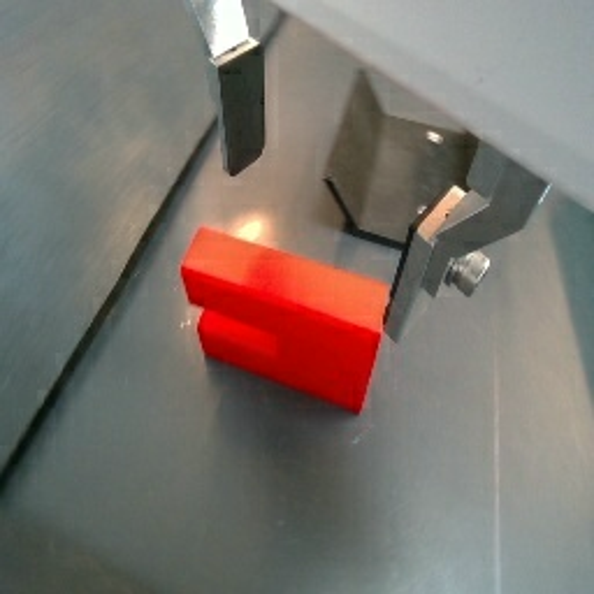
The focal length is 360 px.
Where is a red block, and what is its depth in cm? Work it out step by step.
Position in the image: (314, 328)
Edges: (186, 290), (377, 349)
Apparent size = sqrt((377 - 186)**2 + (349 - 290)**2) = 200 px
Real size ~ 9.9 cm
Distance from the camera = focal length * real size / apparent size = 360 * 9.9 / 200 = 17.8 cm
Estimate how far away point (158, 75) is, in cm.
30.0
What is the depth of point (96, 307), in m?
0.233
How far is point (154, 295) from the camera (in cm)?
25.2
